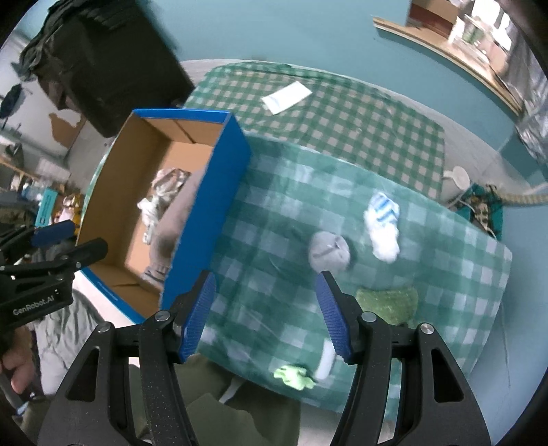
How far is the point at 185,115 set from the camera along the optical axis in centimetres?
27.6

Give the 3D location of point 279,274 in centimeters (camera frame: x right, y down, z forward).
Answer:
(2.0, 7.6, 30.4)

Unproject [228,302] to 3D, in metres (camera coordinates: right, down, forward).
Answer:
(-0.057, 0.124, 0.307)

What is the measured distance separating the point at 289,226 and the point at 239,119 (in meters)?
0.653

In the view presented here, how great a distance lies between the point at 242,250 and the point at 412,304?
279 millimetres

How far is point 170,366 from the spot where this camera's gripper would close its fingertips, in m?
0.084

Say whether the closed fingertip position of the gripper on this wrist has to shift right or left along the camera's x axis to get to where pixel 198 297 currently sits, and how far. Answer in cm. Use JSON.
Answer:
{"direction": "left", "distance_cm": 3.2}

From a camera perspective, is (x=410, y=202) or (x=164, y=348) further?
(x=410, y=202)

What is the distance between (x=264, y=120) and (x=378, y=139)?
17.44 inches

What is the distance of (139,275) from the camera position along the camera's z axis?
345 mm

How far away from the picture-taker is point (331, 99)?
0.706 metres

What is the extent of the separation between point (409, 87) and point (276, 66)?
0.560 meters

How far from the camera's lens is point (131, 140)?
1.064ft

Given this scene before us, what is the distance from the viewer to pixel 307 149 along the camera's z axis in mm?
335

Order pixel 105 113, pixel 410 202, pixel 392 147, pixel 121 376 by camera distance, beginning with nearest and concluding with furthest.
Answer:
pixel 121 376, pixel 410 202, pixel 392 147, pixel 105 113

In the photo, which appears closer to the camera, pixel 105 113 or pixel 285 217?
pixel 285 217

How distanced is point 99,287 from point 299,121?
0.766 meters

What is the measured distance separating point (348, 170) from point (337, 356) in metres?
0.292

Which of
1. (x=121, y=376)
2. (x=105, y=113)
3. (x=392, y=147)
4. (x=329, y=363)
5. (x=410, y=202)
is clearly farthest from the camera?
(x=105, y=113)

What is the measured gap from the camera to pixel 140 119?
321mm

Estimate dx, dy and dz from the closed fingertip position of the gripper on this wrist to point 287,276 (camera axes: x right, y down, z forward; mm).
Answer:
(32, 42, 172)

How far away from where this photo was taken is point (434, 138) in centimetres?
59.0

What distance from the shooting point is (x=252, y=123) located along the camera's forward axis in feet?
2.528

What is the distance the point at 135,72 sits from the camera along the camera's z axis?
693mm

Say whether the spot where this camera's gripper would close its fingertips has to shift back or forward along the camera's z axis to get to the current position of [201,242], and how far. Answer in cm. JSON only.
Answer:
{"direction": "forward", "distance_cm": 14.6}

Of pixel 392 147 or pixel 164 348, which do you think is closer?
pixel 164 348

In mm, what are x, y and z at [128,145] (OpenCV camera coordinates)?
(-259, -146, 322)
